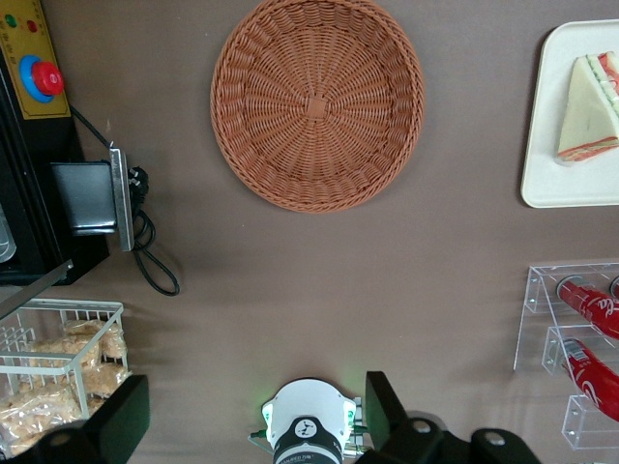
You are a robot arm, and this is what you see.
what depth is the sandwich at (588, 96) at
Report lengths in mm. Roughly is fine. 532mm
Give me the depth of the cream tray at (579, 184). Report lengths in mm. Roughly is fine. 592mm
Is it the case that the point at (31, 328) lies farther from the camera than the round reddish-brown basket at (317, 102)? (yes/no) yes
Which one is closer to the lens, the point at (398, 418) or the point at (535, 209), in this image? the point at (398, 418)
